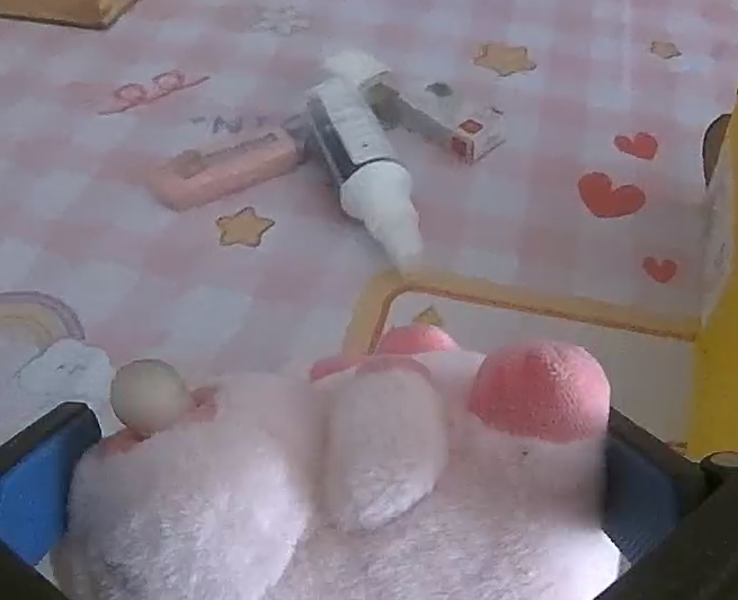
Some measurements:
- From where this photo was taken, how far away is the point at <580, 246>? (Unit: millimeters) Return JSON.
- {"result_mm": 380}
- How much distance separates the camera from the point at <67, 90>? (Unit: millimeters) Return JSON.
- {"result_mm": 458}
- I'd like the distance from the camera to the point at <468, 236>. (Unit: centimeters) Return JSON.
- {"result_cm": 38.3}
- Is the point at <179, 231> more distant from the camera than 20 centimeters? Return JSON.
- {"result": true}
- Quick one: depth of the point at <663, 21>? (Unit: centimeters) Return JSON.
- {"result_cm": 52.3}
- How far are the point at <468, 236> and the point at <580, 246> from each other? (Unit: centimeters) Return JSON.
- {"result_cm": 5.3}
